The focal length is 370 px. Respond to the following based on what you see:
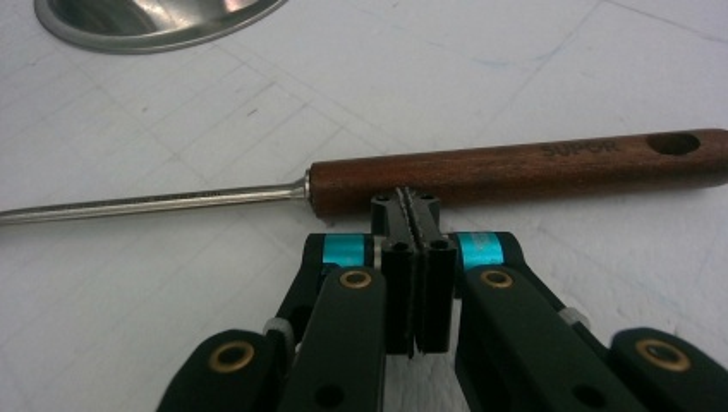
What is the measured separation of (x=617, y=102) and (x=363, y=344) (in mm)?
139

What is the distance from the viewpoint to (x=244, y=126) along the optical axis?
0.461 feet

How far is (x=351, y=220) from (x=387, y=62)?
83mm

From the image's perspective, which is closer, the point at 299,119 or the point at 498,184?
the point at 498,184

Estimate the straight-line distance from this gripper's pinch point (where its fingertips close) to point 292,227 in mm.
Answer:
32

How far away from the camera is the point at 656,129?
0.130 m

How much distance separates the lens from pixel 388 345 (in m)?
0.078

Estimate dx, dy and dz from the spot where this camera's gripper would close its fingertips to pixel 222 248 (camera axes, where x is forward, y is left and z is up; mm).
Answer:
(3, 52, -7)

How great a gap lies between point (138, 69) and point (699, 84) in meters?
0.224

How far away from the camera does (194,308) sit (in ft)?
0.348

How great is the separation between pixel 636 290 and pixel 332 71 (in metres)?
0.129

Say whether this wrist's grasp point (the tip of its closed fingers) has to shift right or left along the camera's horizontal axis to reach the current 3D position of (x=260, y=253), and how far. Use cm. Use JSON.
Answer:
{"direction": "left", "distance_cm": 4.0}

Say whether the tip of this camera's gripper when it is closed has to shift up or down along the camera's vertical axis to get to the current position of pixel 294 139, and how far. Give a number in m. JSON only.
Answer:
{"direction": "up", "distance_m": 0.030}

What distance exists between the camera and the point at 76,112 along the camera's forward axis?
14.8 cm

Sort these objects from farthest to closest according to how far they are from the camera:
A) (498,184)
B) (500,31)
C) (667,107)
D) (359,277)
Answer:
1. (500,31)
2. (667,107)
3. (498,184)
4. (359,277)

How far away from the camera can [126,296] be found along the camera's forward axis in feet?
0.357

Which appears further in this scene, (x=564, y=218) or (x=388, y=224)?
(x=564, y=218)

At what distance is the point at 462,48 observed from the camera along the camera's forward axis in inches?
6.15

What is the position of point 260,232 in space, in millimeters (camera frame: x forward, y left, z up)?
(118, 32, -9)

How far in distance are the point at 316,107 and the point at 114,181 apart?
0.077m

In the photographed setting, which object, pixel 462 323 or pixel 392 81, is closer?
pixel 462 323

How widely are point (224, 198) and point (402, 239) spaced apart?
69mm

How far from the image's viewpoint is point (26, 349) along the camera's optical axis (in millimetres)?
102

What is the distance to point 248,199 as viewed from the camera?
0.121 meters

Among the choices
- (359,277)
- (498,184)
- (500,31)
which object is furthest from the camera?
(500,31)

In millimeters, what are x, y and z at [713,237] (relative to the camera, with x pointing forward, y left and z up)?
(109, -103, -10)

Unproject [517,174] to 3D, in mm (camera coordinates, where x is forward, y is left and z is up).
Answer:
(110, -46, 9)
